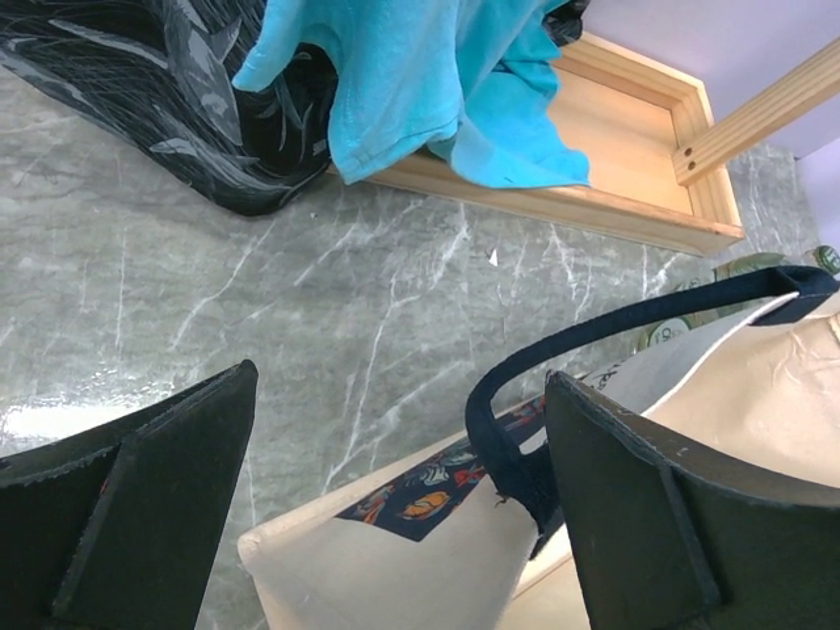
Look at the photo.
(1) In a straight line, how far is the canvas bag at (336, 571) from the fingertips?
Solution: 5.8in
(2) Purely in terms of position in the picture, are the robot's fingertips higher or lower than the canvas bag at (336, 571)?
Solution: higher
